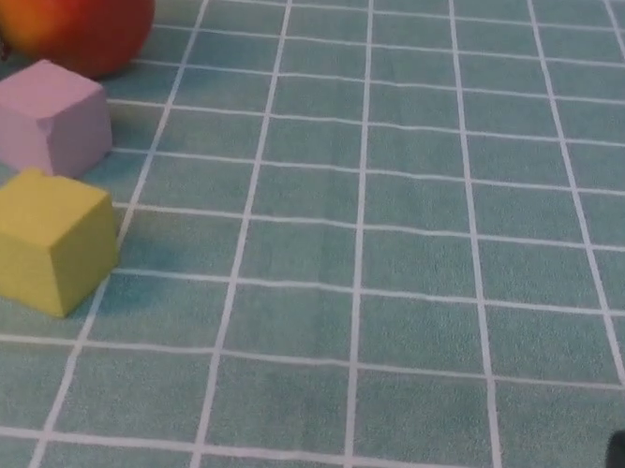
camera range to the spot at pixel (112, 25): 40 cm
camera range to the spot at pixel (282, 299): 32 cm
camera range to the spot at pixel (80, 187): 31 cm
